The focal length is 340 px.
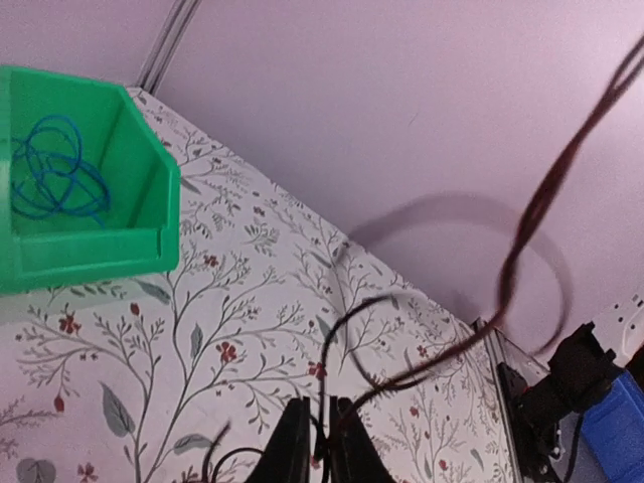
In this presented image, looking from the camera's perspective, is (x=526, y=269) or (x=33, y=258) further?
(x=526, y=269)

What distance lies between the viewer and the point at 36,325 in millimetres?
144

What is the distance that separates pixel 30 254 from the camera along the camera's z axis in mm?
132

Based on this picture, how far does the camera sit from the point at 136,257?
18.9 cm

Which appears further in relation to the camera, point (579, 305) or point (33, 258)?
point (579, 305)

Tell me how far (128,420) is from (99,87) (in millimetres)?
257

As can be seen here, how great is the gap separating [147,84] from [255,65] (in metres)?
0.207

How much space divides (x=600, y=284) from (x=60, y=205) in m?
0.773

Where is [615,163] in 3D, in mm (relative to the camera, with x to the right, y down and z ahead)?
(484, -120, 407)

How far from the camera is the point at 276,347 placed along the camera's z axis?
0.820ft

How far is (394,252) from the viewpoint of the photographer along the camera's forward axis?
54.4 cm

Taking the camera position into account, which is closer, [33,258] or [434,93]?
[33,258]

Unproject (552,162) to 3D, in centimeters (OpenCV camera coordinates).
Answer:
(36.3, -11.5, 43.9)

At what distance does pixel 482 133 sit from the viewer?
45.3 cm

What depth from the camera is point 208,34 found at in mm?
489

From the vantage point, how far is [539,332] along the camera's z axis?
542 millimetres

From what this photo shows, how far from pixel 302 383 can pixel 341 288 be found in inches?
5.93
